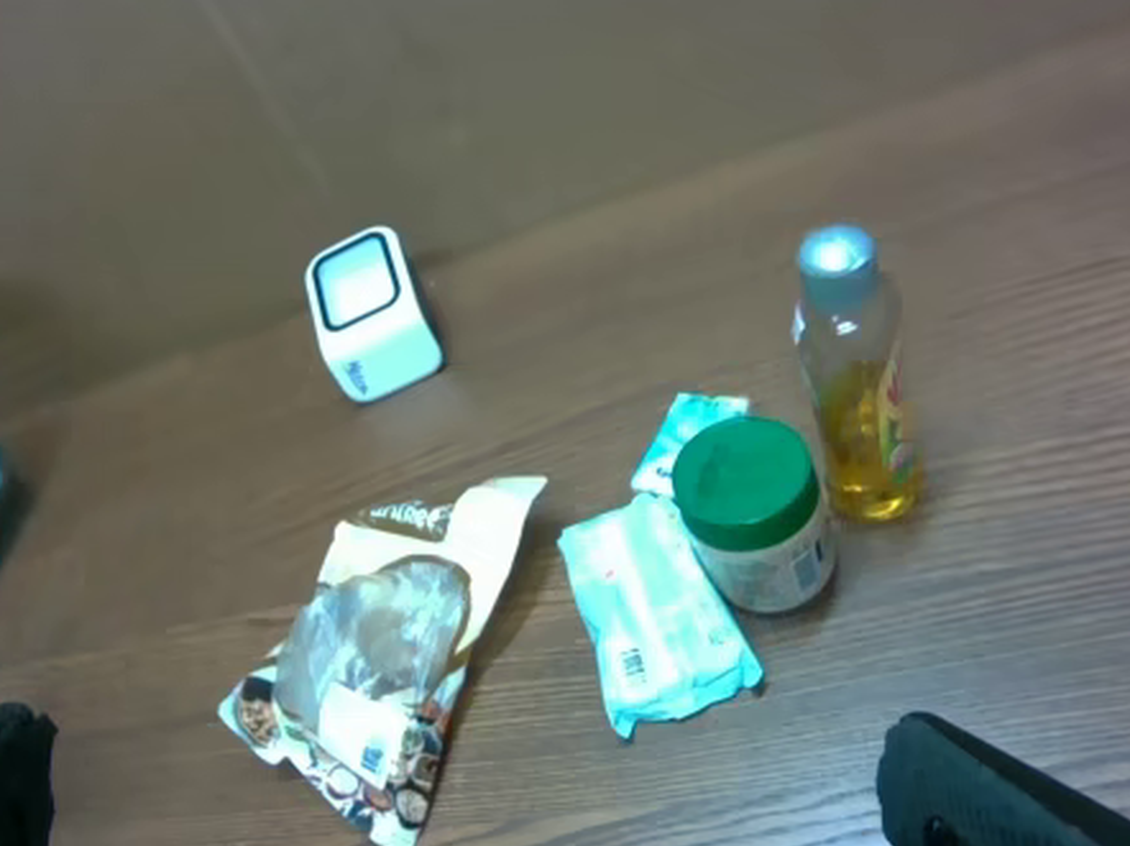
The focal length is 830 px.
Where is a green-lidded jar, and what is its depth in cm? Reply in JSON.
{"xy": [745, 481], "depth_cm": 38.6}
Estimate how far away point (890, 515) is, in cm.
42.9
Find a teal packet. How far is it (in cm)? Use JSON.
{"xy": [678, 660], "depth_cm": 41.2}
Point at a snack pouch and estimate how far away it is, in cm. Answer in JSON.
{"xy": [343, 709], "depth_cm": 44.5}
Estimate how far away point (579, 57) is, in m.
0.659
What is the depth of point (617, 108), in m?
0.686
